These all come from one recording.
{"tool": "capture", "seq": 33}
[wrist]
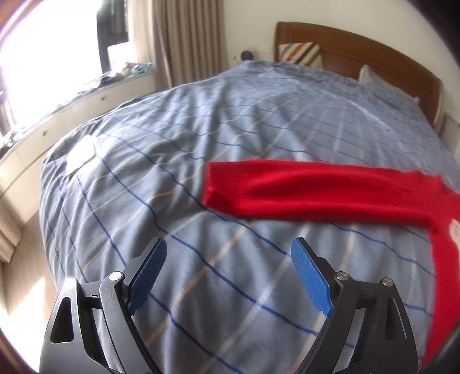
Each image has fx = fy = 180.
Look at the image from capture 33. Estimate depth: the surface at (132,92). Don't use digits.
One hundred twenty-seven centimetres
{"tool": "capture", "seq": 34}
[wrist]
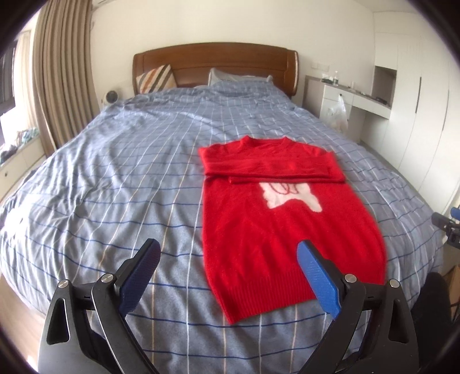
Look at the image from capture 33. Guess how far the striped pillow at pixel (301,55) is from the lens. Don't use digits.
One hundred fourteen centimetres
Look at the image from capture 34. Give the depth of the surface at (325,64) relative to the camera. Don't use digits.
One hundred fifty centimetres
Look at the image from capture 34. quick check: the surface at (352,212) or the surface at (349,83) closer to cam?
The surface at (352,212)
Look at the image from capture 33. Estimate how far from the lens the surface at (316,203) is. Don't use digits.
Sixteen centimetres
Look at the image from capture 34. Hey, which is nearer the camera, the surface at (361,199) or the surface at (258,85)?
The surface at (361,199)
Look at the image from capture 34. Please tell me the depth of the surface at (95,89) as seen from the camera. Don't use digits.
One hundred fifty-six centimetres
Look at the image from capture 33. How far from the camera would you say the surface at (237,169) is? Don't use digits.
Twenty centimetres
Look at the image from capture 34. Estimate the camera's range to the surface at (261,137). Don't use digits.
Fifty-seven centimetres
